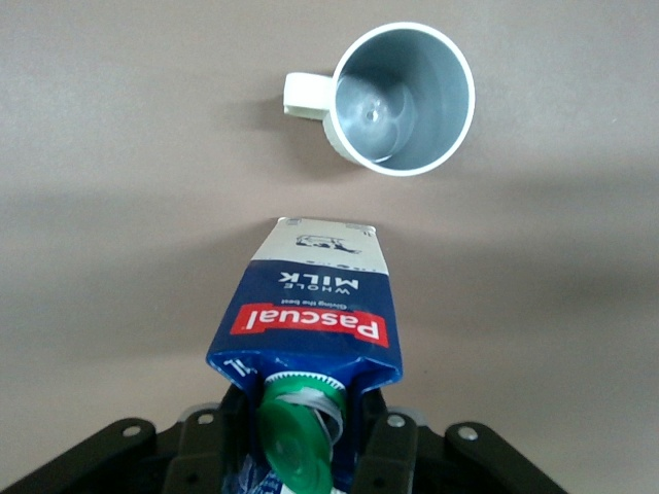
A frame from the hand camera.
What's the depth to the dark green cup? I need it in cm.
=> can't see any dark green cup
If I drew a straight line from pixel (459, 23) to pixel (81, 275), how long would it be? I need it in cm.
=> 35.6
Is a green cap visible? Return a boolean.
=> true
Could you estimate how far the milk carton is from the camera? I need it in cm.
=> 15.3
